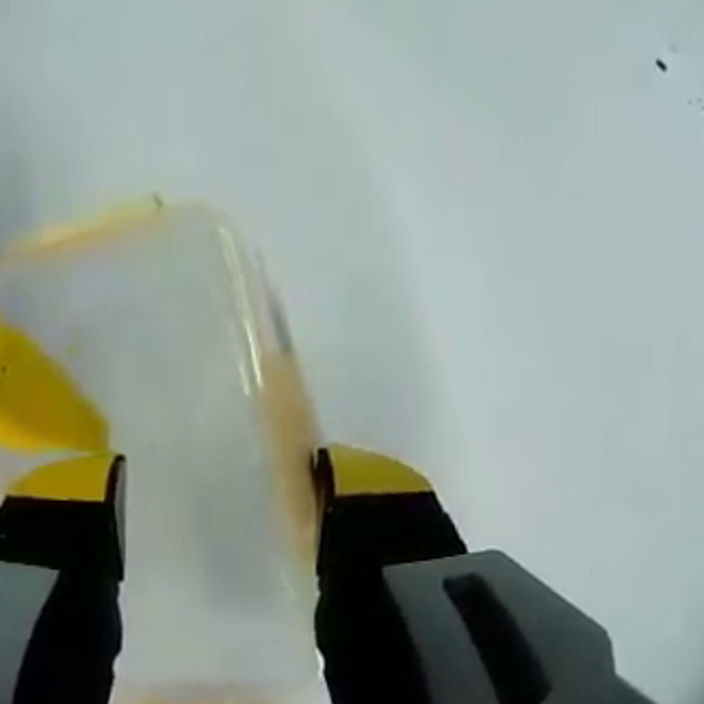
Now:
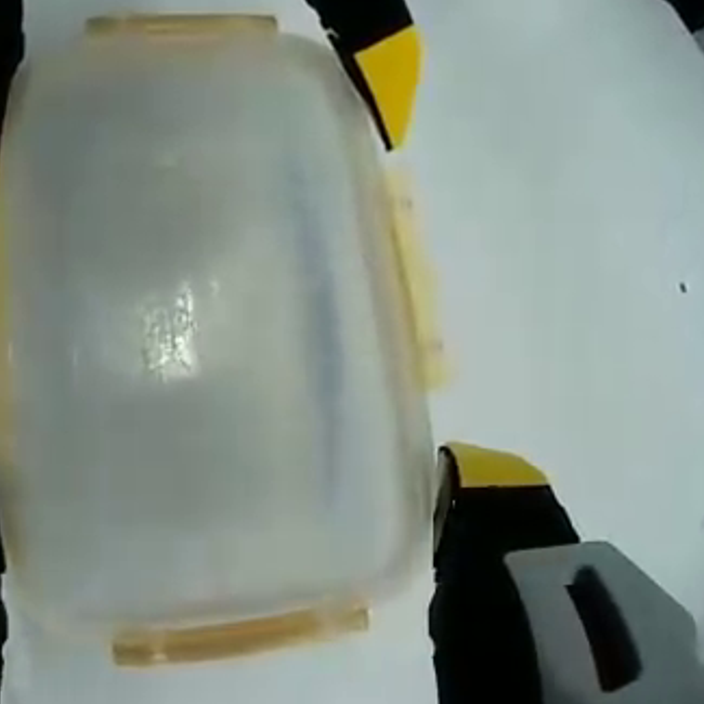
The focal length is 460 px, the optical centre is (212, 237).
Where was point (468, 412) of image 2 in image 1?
[362, 179]
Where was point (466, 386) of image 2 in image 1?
[356, 158]
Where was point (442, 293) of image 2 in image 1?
[321, 93]
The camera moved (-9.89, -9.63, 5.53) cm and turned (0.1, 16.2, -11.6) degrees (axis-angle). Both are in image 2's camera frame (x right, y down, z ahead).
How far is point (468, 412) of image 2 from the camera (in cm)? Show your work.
Same point in image 1: (362, 179)
Lens distortion: too large to triangulate
Estimated depth ≈ 17.0 cm
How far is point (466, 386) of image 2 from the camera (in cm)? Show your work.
Same point in image 1: (356, 158)
Lens distortion: too large to triangulate
Estimated depth ≈ 17.4 cm
